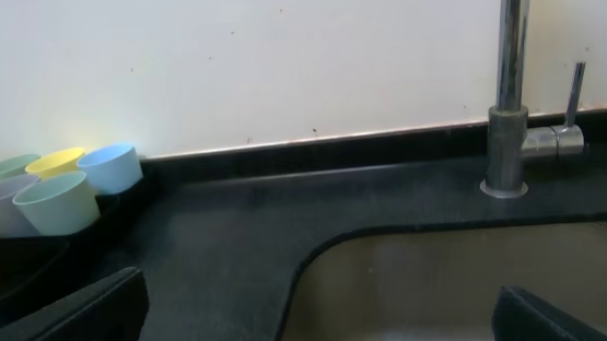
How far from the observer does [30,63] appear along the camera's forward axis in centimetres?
53.8

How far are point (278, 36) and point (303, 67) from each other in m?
0.05

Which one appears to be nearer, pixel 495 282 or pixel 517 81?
pixel 517 81

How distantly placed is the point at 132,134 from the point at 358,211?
370 millimetres

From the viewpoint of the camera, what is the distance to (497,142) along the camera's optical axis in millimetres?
364

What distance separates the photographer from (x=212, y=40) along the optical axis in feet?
1.57

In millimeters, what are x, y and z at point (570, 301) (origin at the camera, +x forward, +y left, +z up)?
(362, -282, -138)

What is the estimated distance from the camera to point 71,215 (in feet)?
1.41

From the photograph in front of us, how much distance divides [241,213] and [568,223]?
363 millimetres

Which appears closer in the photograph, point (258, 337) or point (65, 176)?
point (258, 337)

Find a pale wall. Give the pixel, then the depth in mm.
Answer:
[245,46], 475 mm

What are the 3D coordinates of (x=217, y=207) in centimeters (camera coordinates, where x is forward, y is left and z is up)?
(49.1, 11.6, -5.0)

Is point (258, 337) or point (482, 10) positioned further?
point (482, 10)

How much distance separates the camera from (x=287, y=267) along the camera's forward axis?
0.36 metres

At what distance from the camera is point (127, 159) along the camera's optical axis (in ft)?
1.66

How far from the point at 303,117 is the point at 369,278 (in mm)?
233

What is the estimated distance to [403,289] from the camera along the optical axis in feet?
1.29

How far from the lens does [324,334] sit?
14.54 inches
